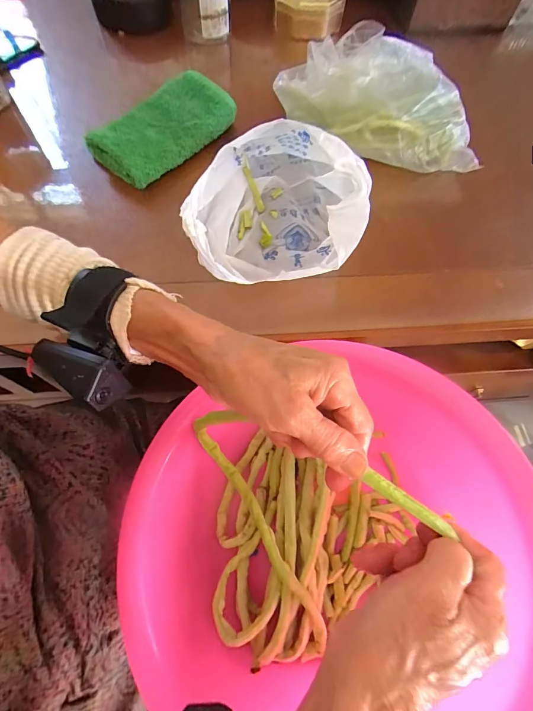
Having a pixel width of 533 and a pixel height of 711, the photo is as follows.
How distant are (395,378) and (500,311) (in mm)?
210

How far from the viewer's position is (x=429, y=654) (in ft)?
0.519

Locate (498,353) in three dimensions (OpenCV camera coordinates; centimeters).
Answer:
(40.4, -0.4, 61.0)

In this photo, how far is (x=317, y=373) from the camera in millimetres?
195

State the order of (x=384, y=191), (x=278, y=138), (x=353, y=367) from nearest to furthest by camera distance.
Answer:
(x=353, y=367) → (x=278, y=138) → (x=384, y=191)

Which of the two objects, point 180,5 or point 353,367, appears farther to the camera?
point 180,5

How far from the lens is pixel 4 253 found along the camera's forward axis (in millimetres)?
243

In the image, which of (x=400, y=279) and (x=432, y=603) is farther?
(x=400, y=279)

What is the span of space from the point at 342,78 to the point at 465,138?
0.611 feet

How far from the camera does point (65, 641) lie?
0.247 meters

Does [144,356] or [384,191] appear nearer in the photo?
[144,356]

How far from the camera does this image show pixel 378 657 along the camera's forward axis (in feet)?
0.527

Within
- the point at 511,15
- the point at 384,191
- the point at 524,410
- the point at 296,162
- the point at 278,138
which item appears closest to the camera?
the point at 278,138

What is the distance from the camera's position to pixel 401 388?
29.6cm

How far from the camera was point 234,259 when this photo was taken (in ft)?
1.293

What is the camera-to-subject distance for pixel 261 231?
1.417 feet

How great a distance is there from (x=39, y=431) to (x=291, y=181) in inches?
16.28

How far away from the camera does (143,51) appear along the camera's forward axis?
0.651 meters

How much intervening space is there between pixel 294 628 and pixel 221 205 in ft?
1.406

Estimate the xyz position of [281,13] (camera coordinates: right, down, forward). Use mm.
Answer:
(26, -594, 610)

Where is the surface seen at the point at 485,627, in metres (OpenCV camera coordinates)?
(0.105, 0.130, 0.167)

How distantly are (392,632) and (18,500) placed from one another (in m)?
0.241

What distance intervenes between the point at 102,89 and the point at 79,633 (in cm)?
94.9
